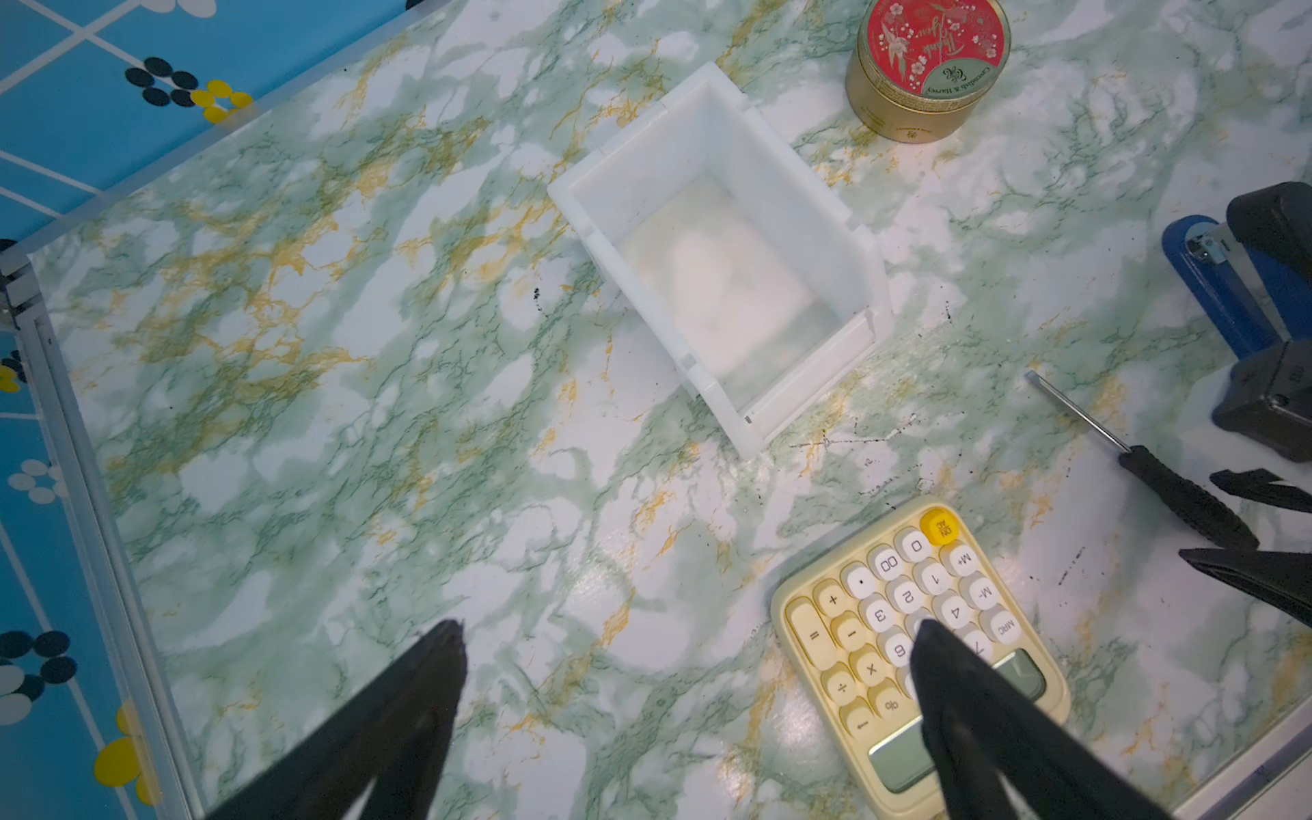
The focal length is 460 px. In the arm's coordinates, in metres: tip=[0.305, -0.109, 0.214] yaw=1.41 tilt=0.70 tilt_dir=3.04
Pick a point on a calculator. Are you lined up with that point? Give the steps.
Calculator: pixel (909, 570)
Where the gripper would land if it went straight down: (694, 547)
Gap right in the image ~ 0.126 m
Gap up in the image ~ -0.012 m
Image right, in the arm's axes = (cos(yaw), sin(yaw)) = (cos(1.41), sin(1.41)) = (0.160, 0.987)
Image up, in the arm's axes = (-sin(yaw), cos(yaw)) = (-0.987, 0.160)
Move = gap right * image right + gap up * image up = 0.126 * (0.160, 0.987) + (-0.012) * (-0.987, 0.160) = (0.032, 0.122) m
New position = tip + move = (0.305, -0.109) + (0.032, 0.122) = (0.337, 0.013) m
Length of the move = sqrt(0.032**2 + 0.122**2) = 0.126 m
Lined up (within 0.02 m)? 0.126 >= 0.02, so no
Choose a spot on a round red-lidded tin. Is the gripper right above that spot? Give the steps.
Round red-lidded tin: pixel (931, 52)
Where the gripper would land if it went straight down: (694, 547)
Gap right in the image ~ 0.165 m
Gap up in the image ~ 0.299 m
Image right, in the arm's axes = (cos(yaw), sin(yaw)) = (cos(1.41), sin(1.41)) = (0.160, 0.987)
Image up, in the arm's axes = (-sin(yaw), cos(yaw)) = (-0.987, 0.160)
Move = gap right * image right + gap up * image up = 0.165 * (0.160, 0.987) + 0.299 * (-0.987, 0.160) = (-0.269, 0.211) m
New position = tip + move = (0.305, -0.109) + (-0.269, 0.211) = (0.036, 0.102) m
Length of the move = sqrt((-0.269)**2 + 0.211**2) = 0.342 m
Lined up (within 0.02 m)? 0.342 >= 0.02, so no
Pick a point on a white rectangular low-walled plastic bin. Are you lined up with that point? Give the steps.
White rectangular low-walled plastic bin: pixel (731, 246)
Where the gripper would land if it went straight down: (694, 547)
Gap right in the image ~ 0.030 m
Gap up in the image ~ 0.192 m
Image right, in the arm's axes = (cos(yaw), sin(yaw)) = (cos(1.41), sin(1.41)) = (0.160, 0.987)
Image up, in the arm's axes = (-sin(yaw), cos(yaw)) = (-0.987, 0.160)
Move = gap right * image right + gap up * image up = 0.030 * (0.160, 0.987) + 0.192 * (-0.987, 0.160) = (-0.185, 0.060) m
New position = tip + move = (0.305, -0.109) + (-0.185, 0.060) = (0.120, -0.049) m
Length of the move = sqrt((-0.185)**2 + 0.060**2) = 0.194 m
Lined up (within 0.02 m)? 0.194 >= 0.02, so no
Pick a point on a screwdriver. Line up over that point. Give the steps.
Screwdriver: pixel (1186, 499)
Where the gripper would land if it went straight down: (694, 547)
Gap right in the image ~ 0.290 m
Gap up in the image ~ 0.023 m
Image right, in the arm's axes = (cos(yaw), sin(yaw)) = (cos(1.41), sin(1.41)) = (0.160, 0.987)
Image up, in the arm's axes = (-sin(yaw), cos(yaw)) = (-0.987, 0.160)
Move = gap right * image right + gap up * image up = 0.290 * (0.160, 0.987) + 0.023 * (-0.987, 0.160) = (0.024, 0.290) m
New position = tip + move = (0.305, -0.109) + (0.024, 0.290) = (0.329, 0.181) m
Length of the move = sqrt(0.024**2 + 0.290**2) = 0.291 m
Lined up to begin with (within 0.02 m)? 0.291 >= 0.02, so no
